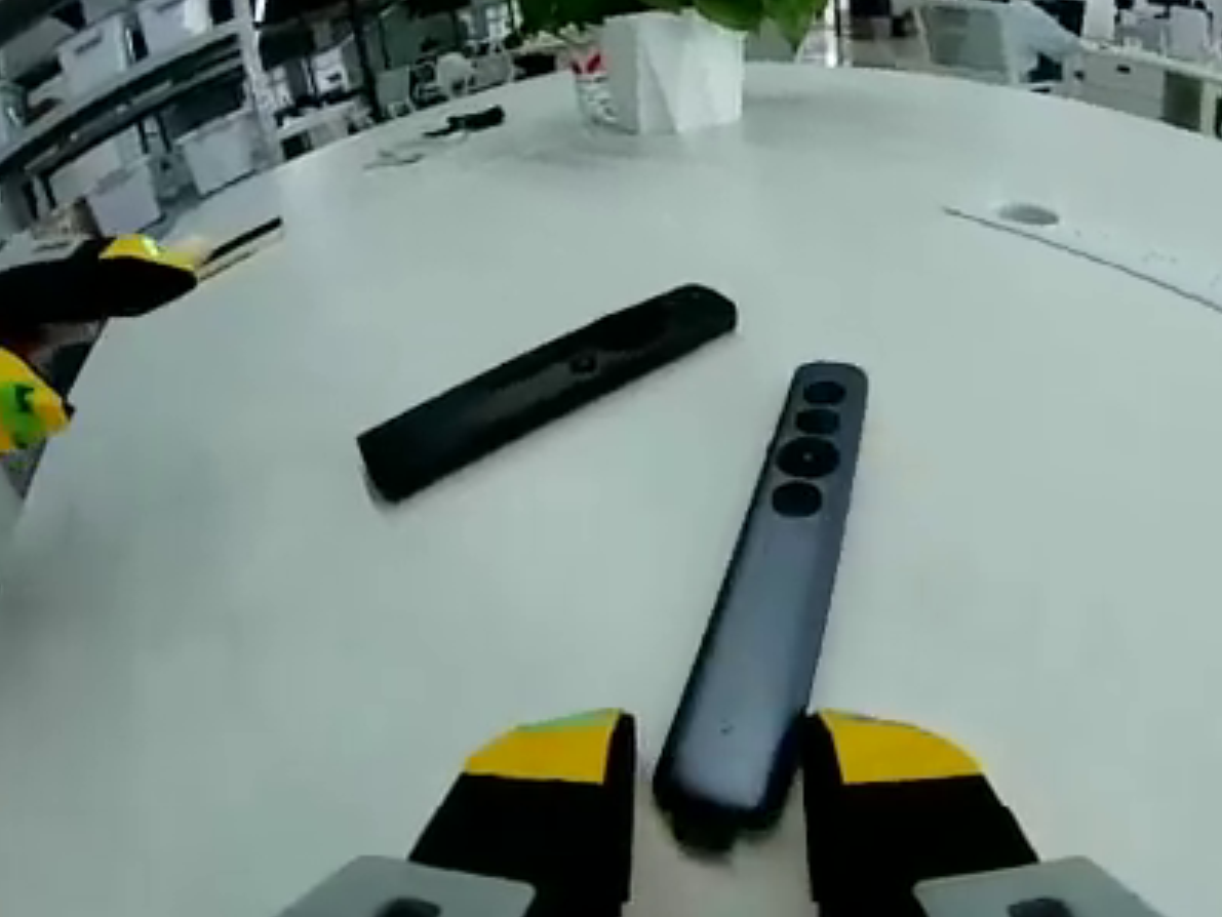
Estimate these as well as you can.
<question>Would you mind estimating how wide the laser pointer is in millimeters? Use a full sentence.</question>
<answer>The laser pointer is roughly 24 millimeters across.</answer>
<question>Not the pixel distance, the real one: how far is the white table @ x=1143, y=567 from the laser pointer @ x=767, y=586 in millimeters? Use a full sentence.</question>
<answer>The laser pointer lies at a distance from the white table of about 102 millimeters.</answer>
